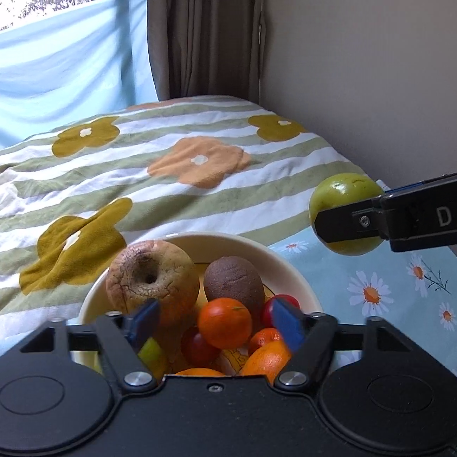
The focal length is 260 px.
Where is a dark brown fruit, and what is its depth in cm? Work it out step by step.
Position in the image: (232, 281)
Edge pixels: (205, 271), (264, 293)
Span in the image = √((264 - 205)² + (293 - 271)²) = 63 px
True span ≈ 5.2 cm
Distance from the camera = focal length · true span / span in the image = 260 · 5.2 / 63 = 21.5 cm
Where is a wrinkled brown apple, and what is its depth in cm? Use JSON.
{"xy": [153, 278], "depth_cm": 18.7}
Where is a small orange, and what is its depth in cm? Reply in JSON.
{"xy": [225, 322], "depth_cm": 17.1}
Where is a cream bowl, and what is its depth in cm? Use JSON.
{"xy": [277, 272], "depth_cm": 23.3}
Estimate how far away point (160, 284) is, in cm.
18.0
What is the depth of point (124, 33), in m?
0.94
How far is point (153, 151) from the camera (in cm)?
75.2
